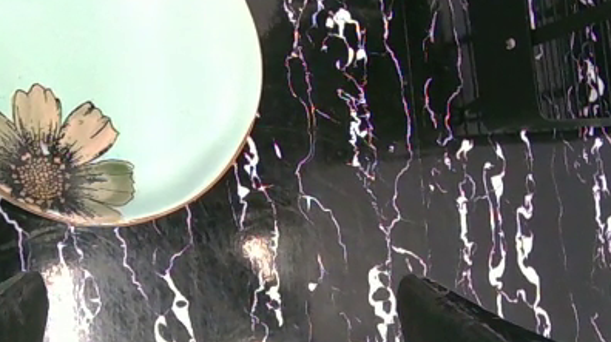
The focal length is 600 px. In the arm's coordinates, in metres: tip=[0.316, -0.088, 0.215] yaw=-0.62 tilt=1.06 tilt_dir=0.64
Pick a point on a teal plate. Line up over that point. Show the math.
Teal plate: at (82, 59)
Going straight down, the gripper lands at: (48, 277)
Offset right in the picture ≈ 0.011 m
Offset up in the picture ≈ 0.122 m
Picture right, in the arm's axes = (cos(yaw), sin(yaw)) = (cos(-0.62), sin(-0.62)) = (0.814, -0.581)
Picture up, in the arm's axes = (-sin(yaw), cos(yaw)) = (0.581, 0.814)
Move = offset right × picture right + offset up × picture up = 0.011 × (0.814, -0.581) + 0.122 × (0.581, 0.814) = (0.080, 0.093) m
Target = tip + move = (0.316, -0.088) + (0.080, 0.093) = (0.396, 0.005) m
Length of the move = √(0.080² + 0.093²) = 0.123 m
Lined up to begin with (within 0.02 m)? 0.123 ≥ 0.02, so no
